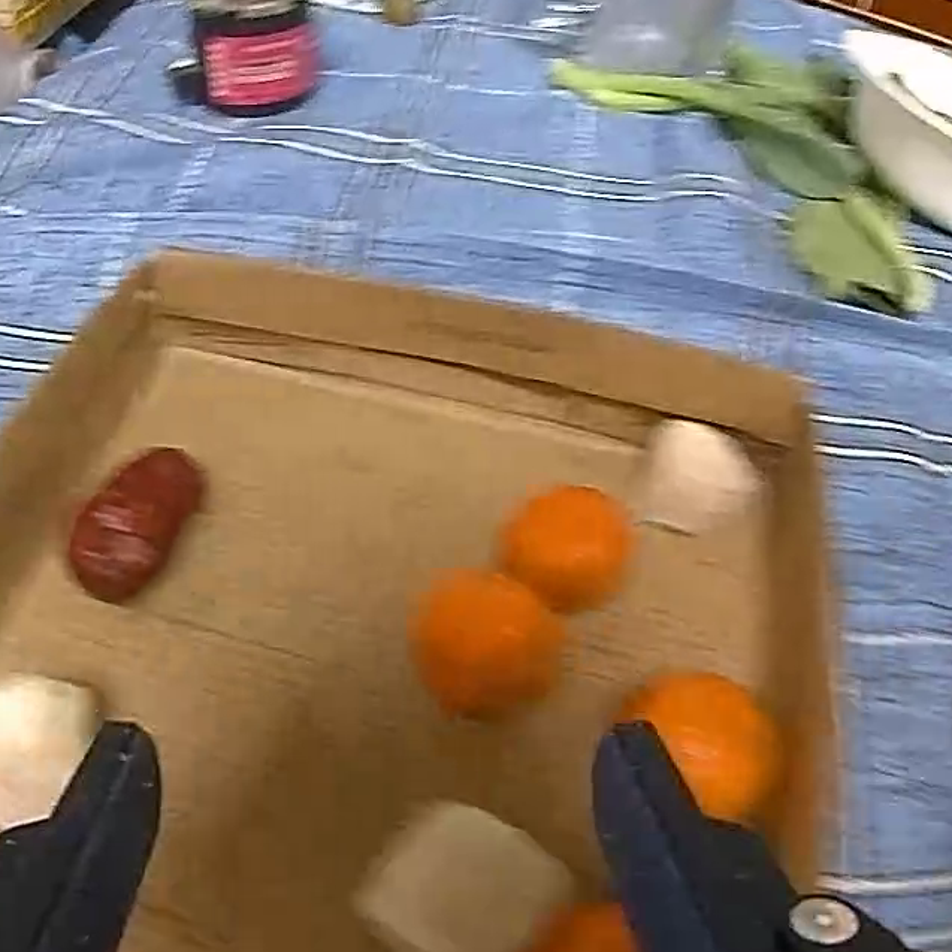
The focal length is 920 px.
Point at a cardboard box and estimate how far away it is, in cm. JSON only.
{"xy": [459, 308], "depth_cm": 25.6}
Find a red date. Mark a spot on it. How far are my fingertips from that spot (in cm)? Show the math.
Where the fingertips would meet: at (377, 737), depth ≈ 13.1 cm
Red date: at (138, 525), depth ≈ 22.1 cm
Ahead = object depth - fingertip depth = 22.1 - 13.1 = 9.0 cm
Right of the fingertips ≈ -5.9 cm
Down from the fingertips ≈ -2.8 cm
Straight-line distance = √(ahead² + right² + down²) = √(9.0² + (-5.9)² + (-2.8)²) = 11.1 cm
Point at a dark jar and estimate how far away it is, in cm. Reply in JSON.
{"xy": [253, 24], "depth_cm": 36.4}
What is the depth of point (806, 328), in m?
0.30
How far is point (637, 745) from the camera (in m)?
0.10
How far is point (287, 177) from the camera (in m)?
0.36
